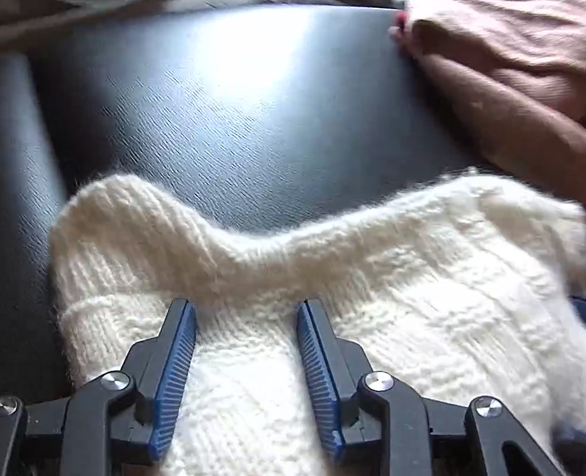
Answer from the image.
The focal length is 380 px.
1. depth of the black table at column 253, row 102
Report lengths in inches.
approx. 10.0 inches
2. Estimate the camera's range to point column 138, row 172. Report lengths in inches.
approx. 7.6 inches
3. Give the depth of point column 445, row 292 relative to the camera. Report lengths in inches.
approx. 5.1 inches
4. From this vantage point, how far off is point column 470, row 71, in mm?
approx. 290 millimeters
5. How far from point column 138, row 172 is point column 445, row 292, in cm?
approx. 16.5 centimeters
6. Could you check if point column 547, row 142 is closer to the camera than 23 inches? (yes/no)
yes
